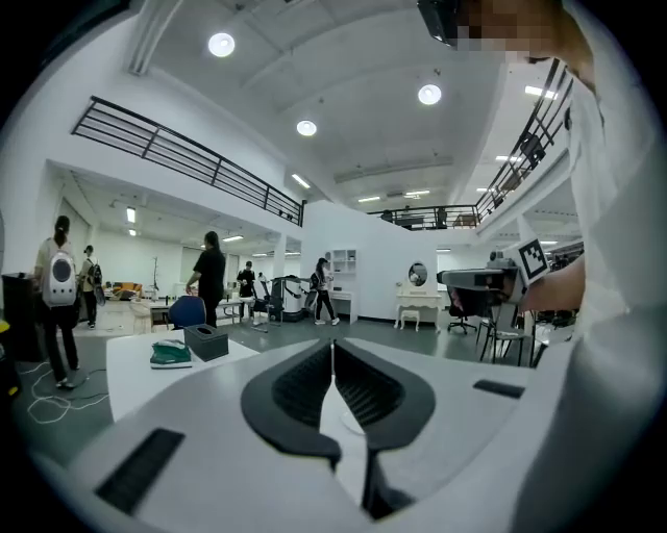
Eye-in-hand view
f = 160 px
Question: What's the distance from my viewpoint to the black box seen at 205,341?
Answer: I'd say 48 centimetres.

